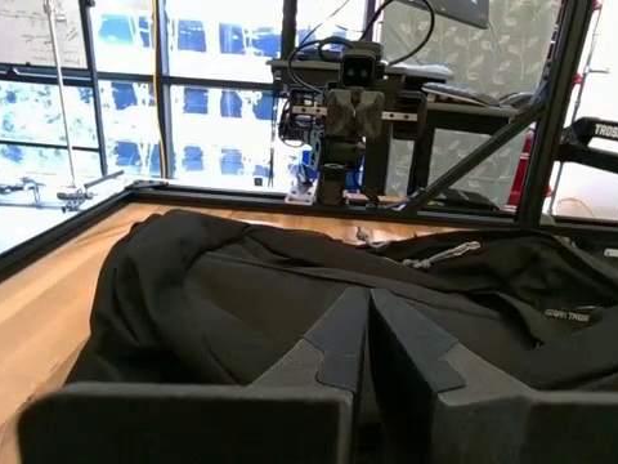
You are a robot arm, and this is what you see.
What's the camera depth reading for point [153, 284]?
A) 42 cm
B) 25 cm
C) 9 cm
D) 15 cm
B) 25 cm
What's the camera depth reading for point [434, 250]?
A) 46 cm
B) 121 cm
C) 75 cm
A) 46 cm
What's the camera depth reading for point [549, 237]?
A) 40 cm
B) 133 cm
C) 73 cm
A) 40 cm
